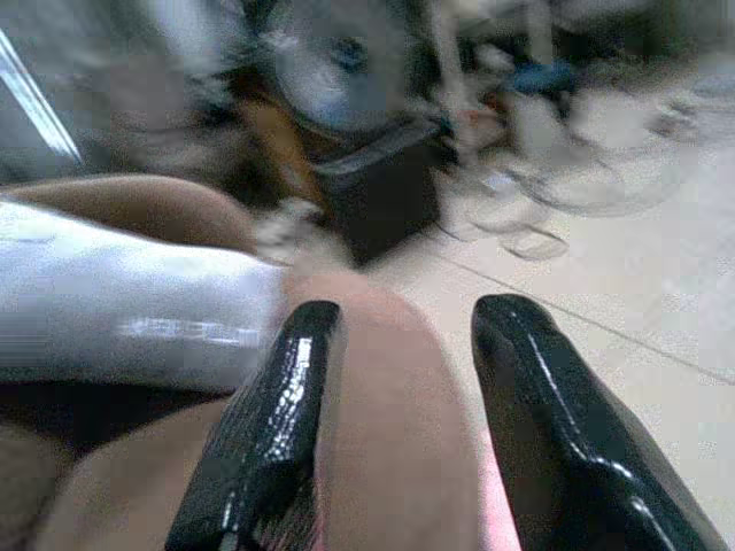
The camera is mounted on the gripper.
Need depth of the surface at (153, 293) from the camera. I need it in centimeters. 56 centimeters.
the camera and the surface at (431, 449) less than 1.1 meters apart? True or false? True.
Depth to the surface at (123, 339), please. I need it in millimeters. 535 millimeters.
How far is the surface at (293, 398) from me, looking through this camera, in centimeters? 6 centimeters.
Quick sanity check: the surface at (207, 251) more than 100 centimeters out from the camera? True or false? False.
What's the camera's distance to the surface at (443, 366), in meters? 0.58 meters.
